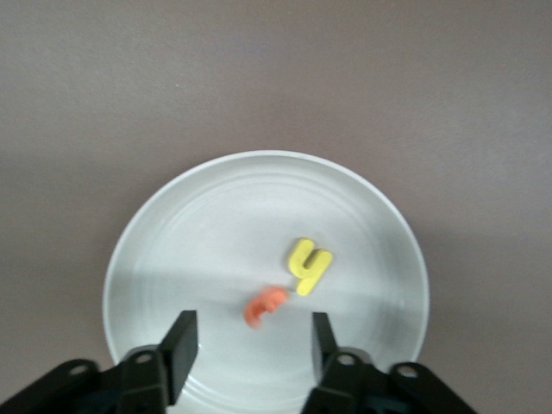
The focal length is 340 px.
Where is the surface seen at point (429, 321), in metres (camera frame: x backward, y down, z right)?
(-0.236, 0.080, 0.107)

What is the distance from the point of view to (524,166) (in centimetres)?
22.3

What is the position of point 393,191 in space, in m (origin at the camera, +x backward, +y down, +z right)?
(-0.222, -0.011, 0.077)

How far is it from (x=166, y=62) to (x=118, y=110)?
42 millimetres

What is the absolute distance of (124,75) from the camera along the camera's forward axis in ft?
0.669

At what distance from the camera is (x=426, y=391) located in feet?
0.319

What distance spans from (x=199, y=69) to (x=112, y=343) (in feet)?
0.577

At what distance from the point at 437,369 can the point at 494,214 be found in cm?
11.9

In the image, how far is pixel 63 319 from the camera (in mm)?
224

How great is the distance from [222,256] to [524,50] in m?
0.236

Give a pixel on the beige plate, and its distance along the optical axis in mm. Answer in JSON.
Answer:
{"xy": [199, 234], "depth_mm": 212}

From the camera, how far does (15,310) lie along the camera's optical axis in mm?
222

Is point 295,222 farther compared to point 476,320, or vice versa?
point 476,320

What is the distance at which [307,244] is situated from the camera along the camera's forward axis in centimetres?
21.5

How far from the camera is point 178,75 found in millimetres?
205

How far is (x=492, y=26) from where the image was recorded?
0.688 feet

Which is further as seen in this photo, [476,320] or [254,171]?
[476,320]

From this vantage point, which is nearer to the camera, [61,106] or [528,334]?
[61,106]
